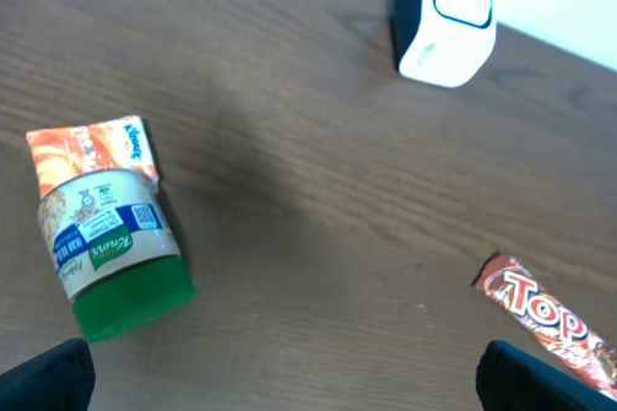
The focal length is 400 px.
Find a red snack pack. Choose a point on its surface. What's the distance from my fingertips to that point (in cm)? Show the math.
Where the fingertips would meet: at (278, 362), depth ≈ 9.5 cm
Red snack pack: at (507, 282), depth ≈ 35.3 cm
Forward = object depth - fingertip depth = 35.3 - 9.5 = 25.8 cm
Right of the fingertips ≈ 20.1 cm
Down from the fingertips ≈ 2.1 cm
Distance = √(forward² + right² + down²) = √(25.8² + 20.1² + 2.1²) = 32.8 cm
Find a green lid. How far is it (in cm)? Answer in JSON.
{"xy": [134, 296], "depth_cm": 20.9}
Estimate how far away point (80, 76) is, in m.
0.31
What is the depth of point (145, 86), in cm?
32.6
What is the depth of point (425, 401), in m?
0.31
